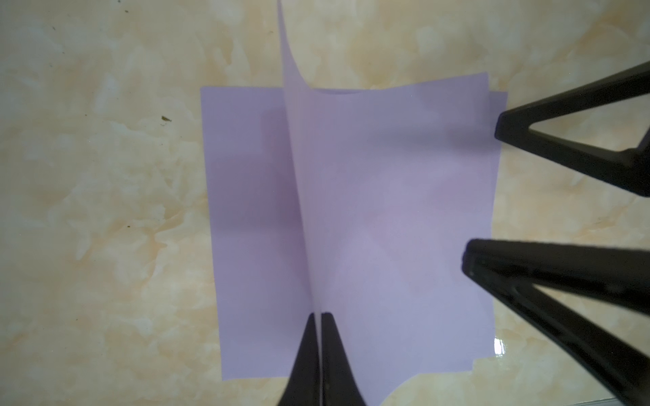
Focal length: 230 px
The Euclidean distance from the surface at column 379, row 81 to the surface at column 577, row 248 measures 12.2 centimetres.
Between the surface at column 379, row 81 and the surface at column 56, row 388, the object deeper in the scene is the surface at column 56, row 388.
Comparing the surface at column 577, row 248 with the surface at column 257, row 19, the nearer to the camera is the surface at column 577, row 248.
